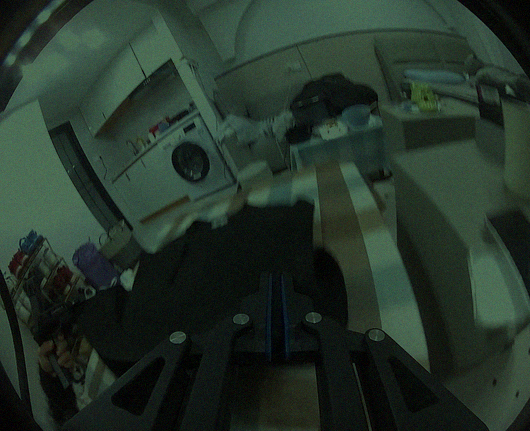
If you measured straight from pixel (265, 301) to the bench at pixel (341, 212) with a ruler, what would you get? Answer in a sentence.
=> The estimated distance from the bench at pixel (341, 212) to pixel (265, 301) is 30.2 centimeters.
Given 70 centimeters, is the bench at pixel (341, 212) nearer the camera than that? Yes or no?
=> Yes.
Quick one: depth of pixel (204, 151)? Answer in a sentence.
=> The distance between the lens and pixel (204, 151) is 199.7 centimeters.
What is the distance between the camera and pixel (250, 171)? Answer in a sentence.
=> Looking through the camera, pixel (250, 171) is about 178.5 centimeters away.
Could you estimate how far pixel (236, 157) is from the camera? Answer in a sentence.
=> The estimated depth of pixel (236, 157) from the camera is 188.7 centimeters.
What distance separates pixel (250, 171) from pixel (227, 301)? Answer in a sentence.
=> Going straight from pixel (250, 171) to pixel (227, 301) covers 163.9 centimeters.
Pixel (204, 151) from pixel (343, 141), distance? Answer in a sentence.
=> The straight-line distance between pixel (204, 151) and pixel (343, 141) is 153.0 centimeters.
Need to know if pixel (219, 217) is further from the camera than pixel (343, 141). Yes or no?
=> No.
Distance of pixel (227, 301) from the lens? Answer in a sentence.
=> Looking through the camera, pixel (227, 301) is about 27.7 centimeters away.
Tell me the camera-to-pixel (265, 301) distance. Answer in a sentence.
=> Relative to the camera, pixel (265, 301) sits at a depth of 9.4 centimeters.
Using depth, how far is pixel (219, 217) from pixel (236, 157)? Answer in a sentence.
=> The Euclidean distance from pixel (219, 217) to pixel (236, 157) measures 150.1 centimeters.
